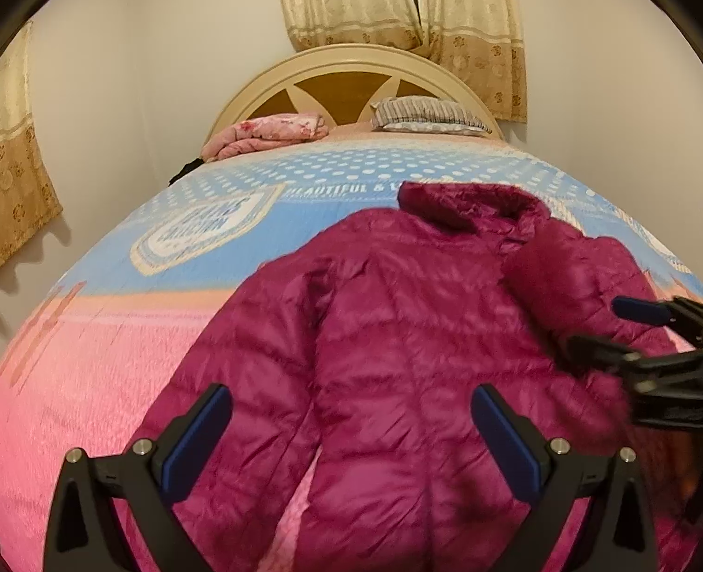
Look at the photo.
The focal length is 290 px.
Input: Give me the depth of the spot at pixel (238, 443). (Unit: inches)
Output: Depth: 5.7 in.
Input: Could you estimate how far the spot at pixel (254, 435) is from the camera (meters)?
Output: The depth is 0.149 m.
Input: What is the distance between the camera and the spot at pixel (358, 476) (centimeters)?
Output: The camera is 12.4 cm from the spot at pixel (358, 476).
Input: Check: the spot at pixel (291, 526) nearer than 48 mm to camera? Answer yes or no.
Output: no
